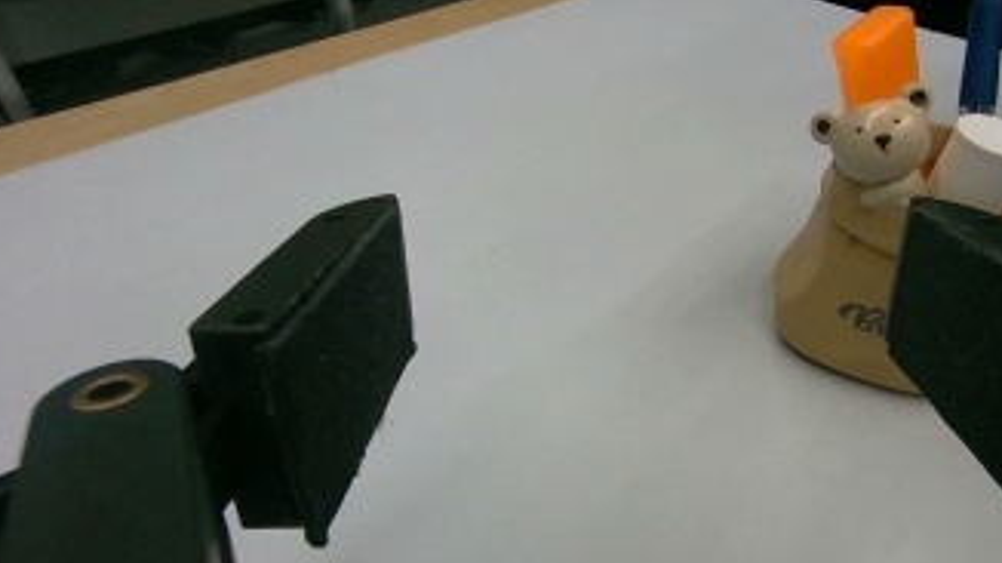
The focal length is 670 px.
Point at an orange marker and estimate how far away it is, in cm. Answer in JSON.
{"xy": [877, 53], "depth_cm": 20.5}
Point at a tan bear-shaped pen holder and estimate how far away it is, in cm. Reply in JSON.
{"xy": [834, 269], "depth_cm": 22.8}
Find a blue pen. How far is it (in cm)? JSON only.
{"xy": [978, 75], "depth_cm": 23.4}
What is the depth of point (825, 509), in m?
0.207
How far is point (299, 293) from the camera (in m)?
0.075
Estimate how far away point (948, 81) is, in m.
0.474
